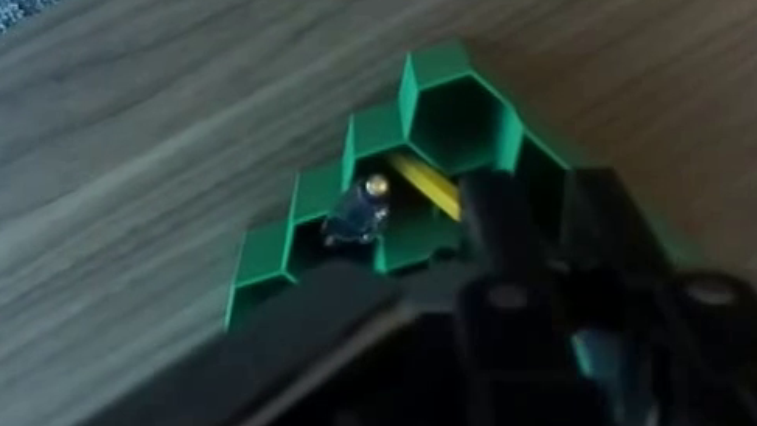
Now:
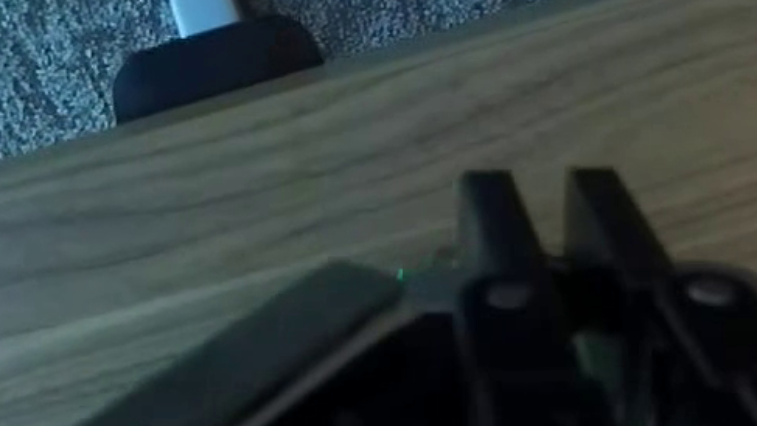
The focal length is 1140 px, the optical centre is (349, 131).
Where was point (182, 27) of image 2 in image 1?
hidden
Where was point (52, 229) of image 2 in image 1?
[50, 87]
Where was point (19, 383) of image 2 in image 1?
[52, 257]
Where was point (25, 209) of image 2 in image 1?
[20, 71]
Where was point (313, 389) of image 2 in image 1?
on the gripper
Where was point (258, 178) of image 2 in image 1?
out of view
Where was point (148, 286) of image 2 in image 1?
[159, 127]
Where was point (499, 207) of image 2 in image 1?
on the gripper
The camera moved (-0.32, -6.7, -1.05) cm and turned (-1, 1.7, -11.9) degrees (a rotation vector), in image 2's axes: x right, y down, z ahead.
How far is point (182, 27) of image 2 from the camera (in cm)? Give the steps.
In image 1: hidden, so can't triangulate
Depth ≈ 103.5 cm
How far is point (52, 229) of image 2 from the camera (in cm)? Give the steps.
In image 1: (50, 87)
Lens distortion: small
Without the rotation = (50, 87) rotated by (1, -1.7, 11.9) degrees = (31, 2)
Shift in y = 2 - 229 = -227 px
Pixels from centre = 2 - 131 = -129 px
Depth = (focal length × move down - pixels from centre × move ahead) / shift = (1140 × (-6.7) - (-129) × (-1.05)) / (-227) = (-7638 - 135.45) / (-227) = -7773.45 / (-227) = 34.2 cm
